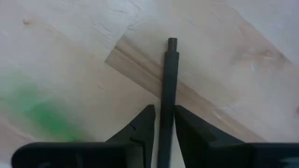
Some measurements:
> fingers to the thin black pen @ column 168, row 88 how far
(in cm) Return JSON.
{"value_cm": 1.7}
